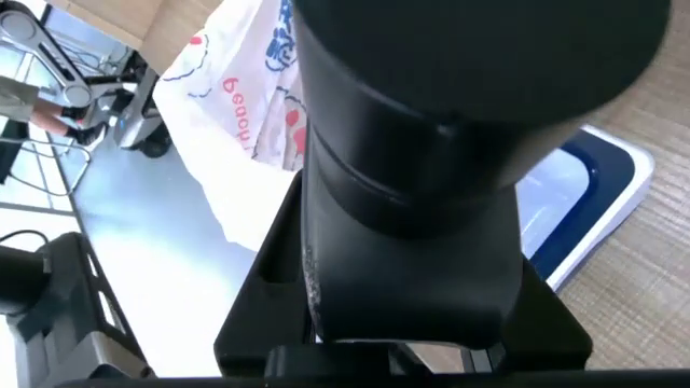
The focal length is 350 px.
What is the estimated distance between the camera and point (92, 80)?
1737 mm

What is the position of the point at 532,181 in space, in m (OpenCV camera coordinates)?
(0.092, -0.005, 0.171)

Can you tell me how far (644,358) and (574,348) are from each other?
160 millimetres

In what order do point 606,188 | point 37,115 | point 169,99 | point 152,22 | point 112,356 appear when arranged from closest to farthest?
point 606,188, point 169,99, point 112,356, point 152,22, point 37,115

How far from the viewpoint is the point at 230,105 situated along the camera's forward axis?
0.356 metres

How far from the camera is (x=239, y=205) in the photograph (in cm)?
29.1

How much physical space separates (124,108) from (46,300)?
1.699m

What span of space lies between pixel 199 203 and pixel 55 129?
4.806 ft

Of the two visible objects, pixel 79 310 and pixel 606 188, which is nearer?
pixel 606 188

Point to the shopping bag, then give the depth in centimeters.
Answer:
[243, 119], 35.8 centimeters

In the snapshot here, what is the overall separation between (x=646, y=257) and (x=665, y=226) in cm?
1.9

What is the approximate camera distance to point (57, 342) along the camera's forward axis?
444 millimetres

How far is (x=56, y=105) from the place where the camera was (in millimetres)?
2231

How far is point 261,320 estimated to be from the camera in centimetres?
7.7

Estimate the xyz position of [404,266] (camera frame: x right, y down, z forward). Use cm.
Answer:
(1.1, 1.4, 6.3)

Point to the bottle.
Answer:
(464, 97)

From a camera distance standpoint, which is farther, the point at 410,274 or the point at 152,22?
the point at 152,22

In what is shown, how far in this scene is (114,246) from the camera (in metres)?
1.962

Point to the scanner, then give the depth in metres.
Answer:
[592, 205], 0.154 metres

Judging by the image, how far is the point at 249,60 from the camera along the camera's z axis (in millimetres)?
341
